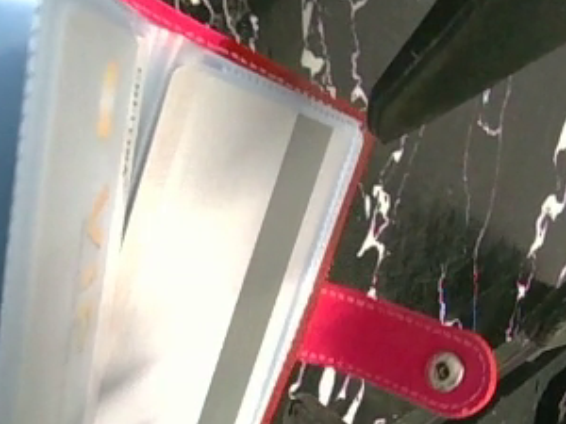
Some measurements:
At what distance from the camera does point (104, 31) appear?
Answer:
about 104 mm
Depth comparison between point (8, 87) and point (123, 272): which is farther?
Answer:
point (123, 272)
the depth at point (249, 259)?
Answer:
about 172 mm
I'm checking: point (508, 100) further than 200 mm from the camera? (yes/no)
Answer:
yes
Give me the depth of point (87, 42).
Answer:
about 97 mm
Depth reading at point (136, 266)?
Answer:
about 150 mm
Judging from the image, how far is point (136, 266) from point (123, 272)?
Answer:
about 3 mm
